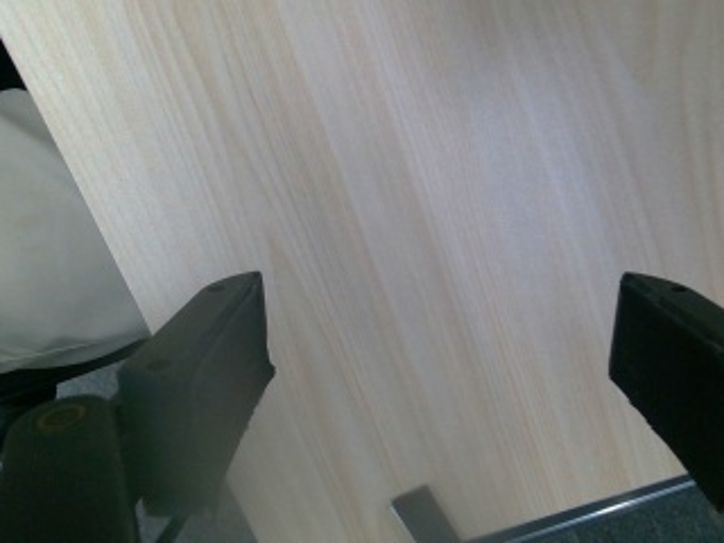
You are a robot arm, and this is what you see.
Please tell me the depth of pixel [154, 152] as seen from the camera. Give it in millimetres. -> 212
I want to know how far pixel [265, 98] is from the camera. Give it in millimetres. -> 203
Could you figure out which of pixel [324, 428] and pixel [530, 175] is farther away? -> pixel [324, 428]
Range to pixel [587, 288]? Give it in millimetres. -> 213
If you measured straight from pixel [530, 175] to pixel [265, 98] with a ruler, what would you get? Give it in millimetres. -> 114
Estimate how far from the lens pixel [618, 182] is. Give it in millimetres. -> 201
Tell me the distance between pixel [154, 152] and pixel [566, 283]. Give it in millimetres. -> 186
